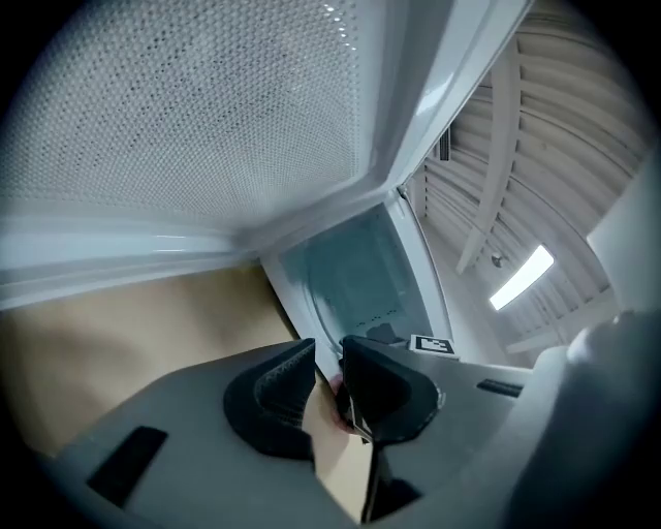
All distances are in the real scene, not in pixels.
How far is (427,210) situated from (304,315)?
13.823ft

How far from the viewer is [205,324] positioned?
0.425 ft

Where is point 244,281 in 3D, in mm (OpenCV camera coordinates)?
(-130, 24, 215)

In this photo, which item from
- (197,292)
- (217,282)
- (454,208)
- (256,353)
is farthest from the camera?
(454,208)

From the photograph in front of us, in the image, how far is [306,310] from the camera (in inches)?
10.45

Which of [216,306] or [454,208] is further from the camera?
[454,208]

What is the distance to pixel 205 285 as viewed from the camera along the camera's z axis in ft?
0.487

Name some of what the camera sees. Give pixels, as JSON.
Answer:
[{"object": "open door", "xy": [208, 104]}]

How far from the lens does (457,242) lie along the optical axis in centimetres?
275.8

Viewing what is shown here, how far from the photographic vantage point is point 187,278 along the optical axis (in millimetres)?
129

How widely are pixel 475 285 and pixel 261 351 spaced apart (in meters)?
3.630

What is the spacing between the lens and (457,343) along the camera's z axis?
2.062 meters

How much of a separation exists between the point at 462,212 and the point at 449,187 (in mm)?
498

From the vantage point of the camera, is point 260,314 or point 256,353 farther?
point 260,314

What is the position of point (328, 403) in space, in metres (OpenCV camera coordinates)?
(-0.005, 0.281, 0.255)

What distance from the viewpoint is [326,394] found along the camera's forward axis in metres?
0.266

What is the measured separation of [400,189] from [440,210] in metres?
3.644

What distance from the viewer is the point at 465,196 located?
1.981 metres
